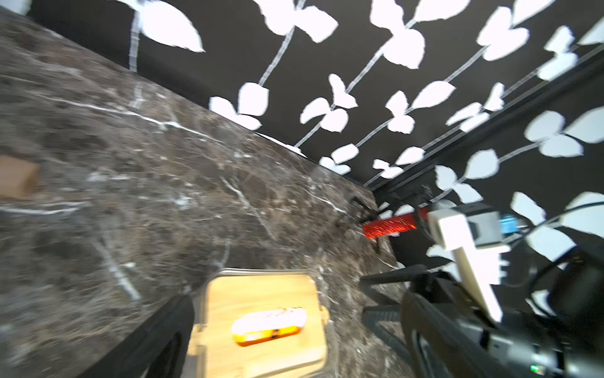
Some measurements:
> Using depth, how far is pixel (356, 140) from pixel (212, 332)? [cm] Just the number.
62.5
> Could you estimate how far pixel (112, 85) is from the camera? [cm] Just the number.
37.8
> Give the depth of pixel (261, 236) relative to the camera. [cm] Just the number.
42.8
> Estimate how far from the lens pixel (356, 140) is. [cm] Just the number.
70.2
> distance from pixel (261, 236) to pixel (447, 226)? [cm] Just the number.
32.2
